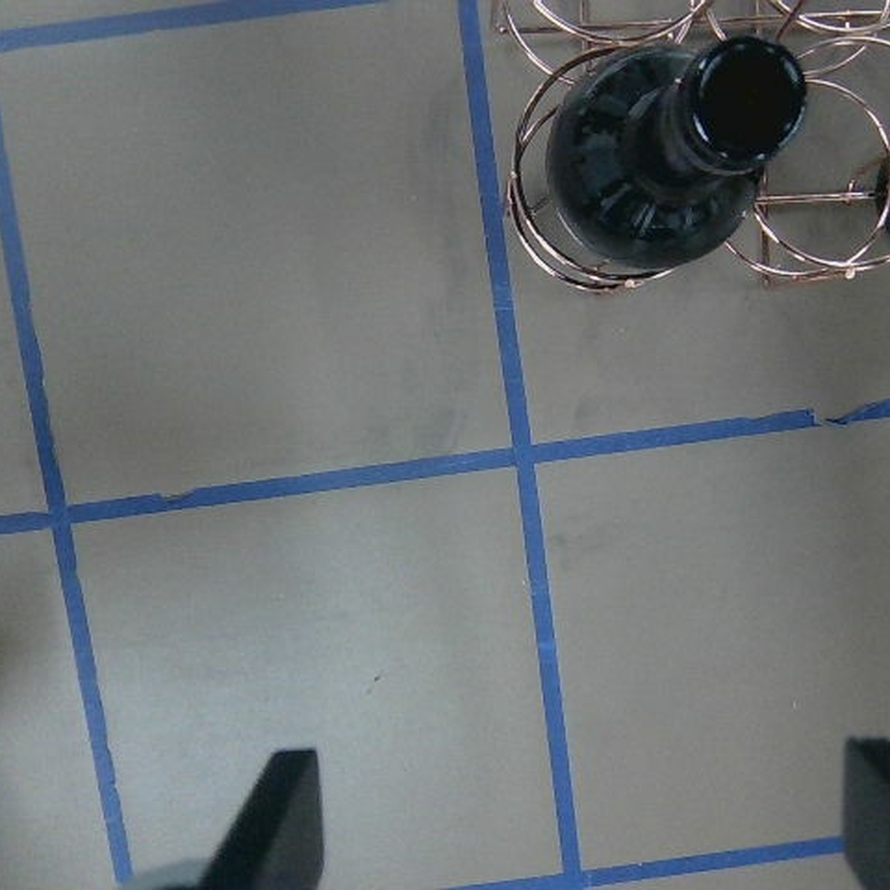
What translation, sideways and vertical only, points the jaws at the near-black wine bottle at 666,134 (centimetres)? Answer: Right by 2.6 cm; up by 13.0 cm.
if the hand moves 15 cm straight ahead, does it still fall short of the near-black wine bottle at 666,134 Answer: No.
